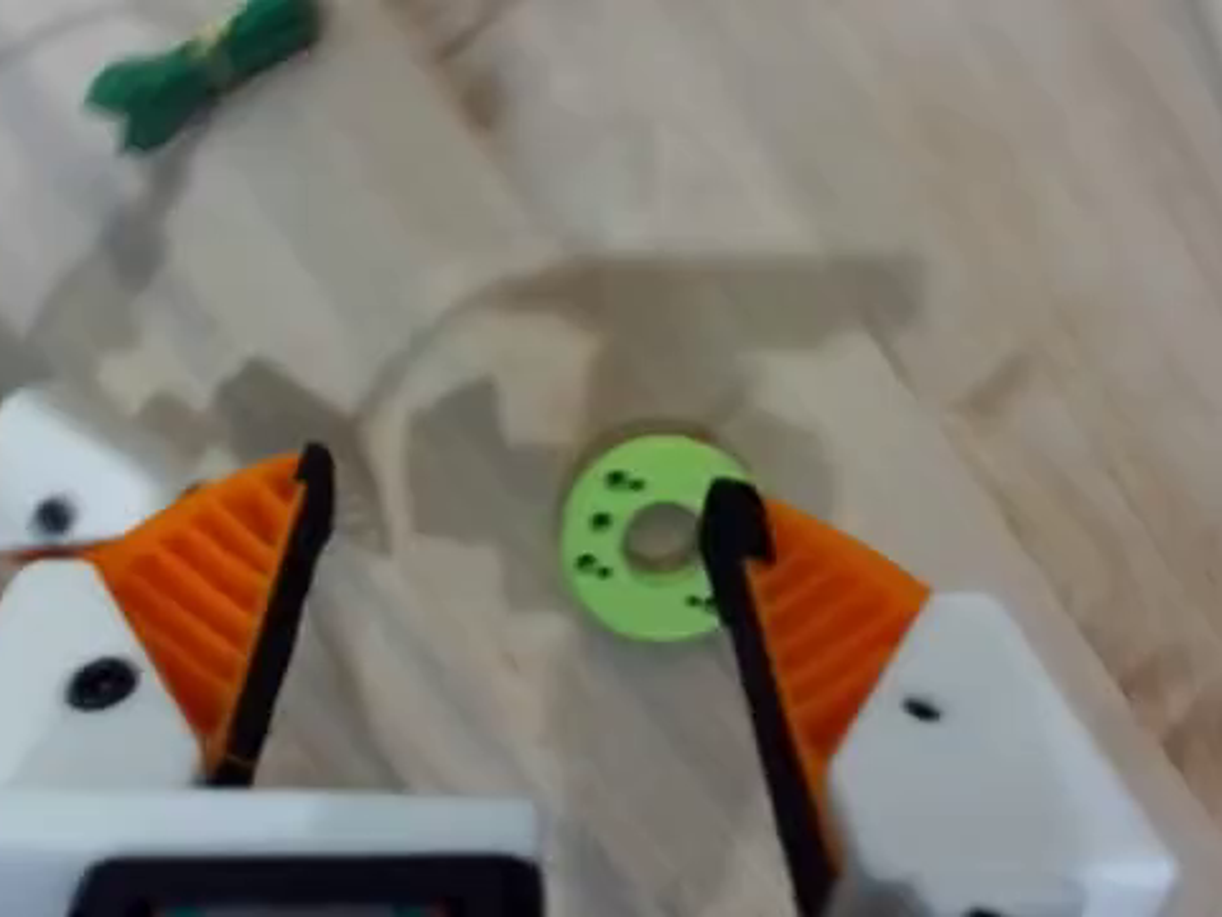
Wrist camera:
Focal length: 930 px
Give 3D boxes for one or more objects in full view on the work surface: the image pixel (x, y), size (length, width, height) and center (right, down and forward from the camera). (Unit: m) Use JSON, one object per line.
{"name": "green plastic ring", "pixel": [640, 602], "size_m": [0.088, 0.069, 0.020], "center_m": [0.014, 0.032, 0.406]}

